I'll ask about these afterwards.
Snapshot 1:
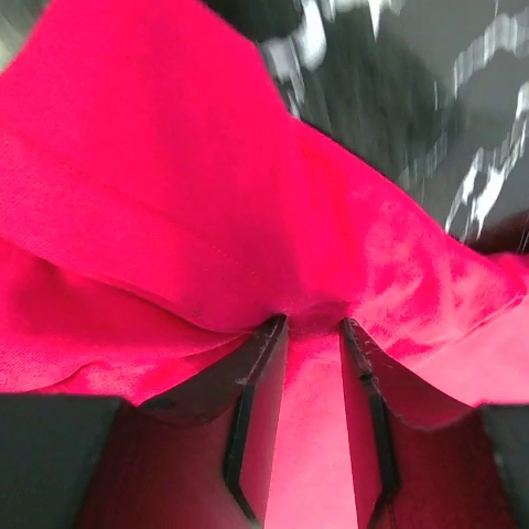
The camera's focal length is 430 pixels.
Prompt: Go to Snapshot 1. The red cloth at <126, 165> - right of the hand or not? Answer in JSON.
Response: {"answer": false}

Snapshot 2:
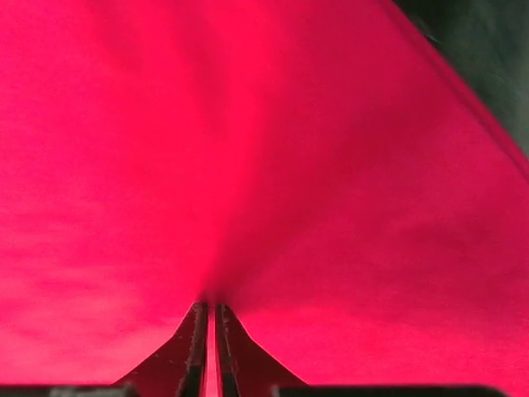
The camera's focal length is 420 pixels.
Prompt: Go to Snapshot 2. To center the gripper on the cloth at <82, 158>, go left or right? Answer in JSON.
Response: {"answer": "left"}

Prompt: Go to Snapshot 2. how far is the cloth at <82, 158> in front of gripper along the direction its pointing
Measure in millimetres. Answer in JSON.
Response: {"answer_mm": 20}

